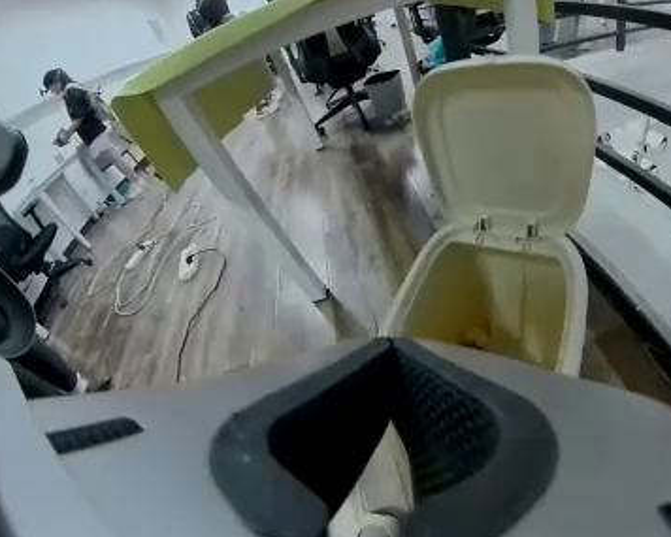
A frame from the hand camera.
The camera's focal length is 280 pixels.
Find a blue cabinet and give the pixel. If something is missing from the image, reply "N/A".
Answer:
N/A
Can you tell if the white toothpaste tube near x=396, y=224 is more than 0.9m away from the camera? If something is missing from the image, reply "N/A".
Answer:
N/A
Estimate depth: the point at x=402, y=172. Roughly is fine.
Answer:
approx. 1.20m
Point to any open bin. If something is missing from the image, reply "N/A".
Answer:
x=506, y=292
